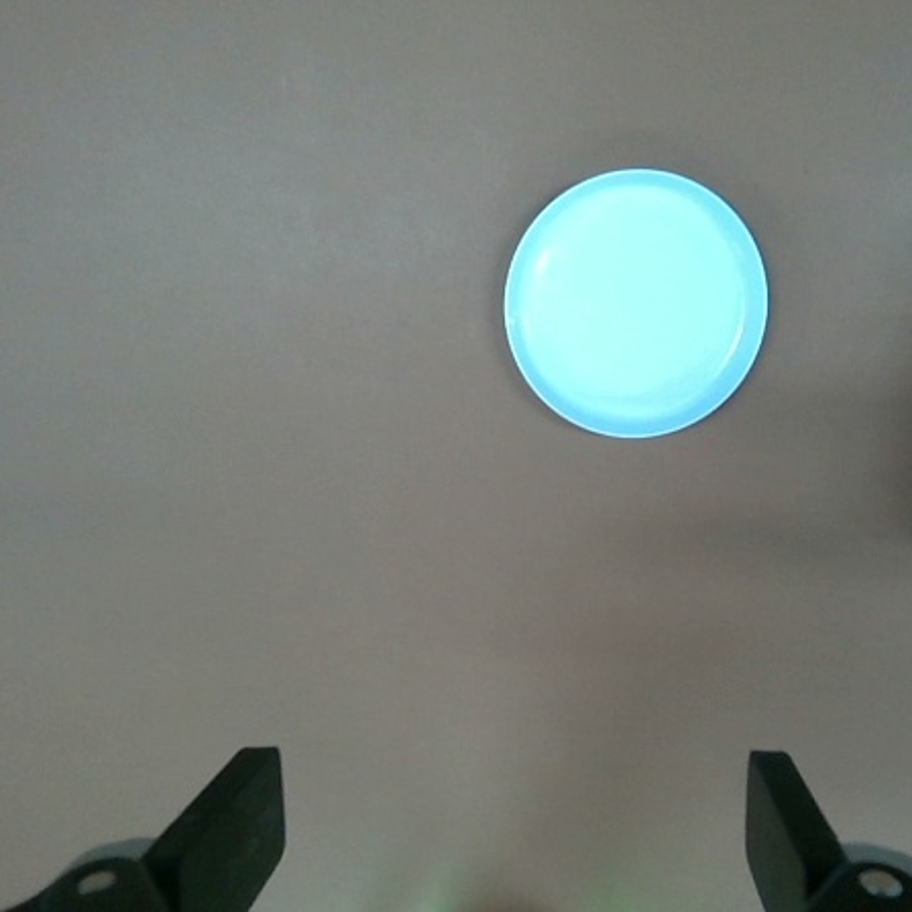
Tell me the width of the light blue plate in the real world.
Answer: 185 mm
